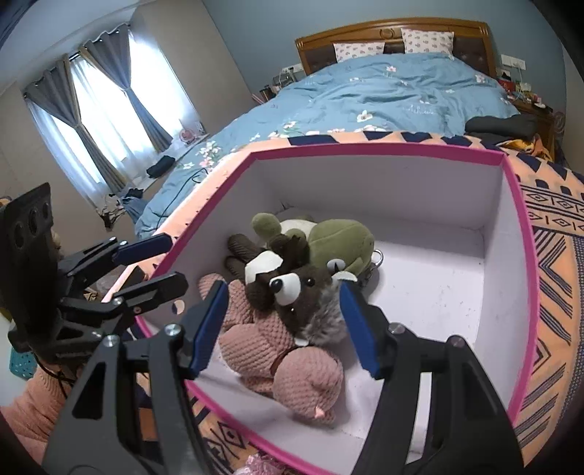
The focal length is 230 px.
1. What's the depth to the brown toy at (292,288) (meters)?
0.166
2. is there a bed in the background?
yes, there is
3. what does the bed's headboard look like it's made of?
wood
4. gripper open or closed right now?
open
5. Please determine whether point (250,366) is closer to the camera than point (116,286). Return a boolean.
True
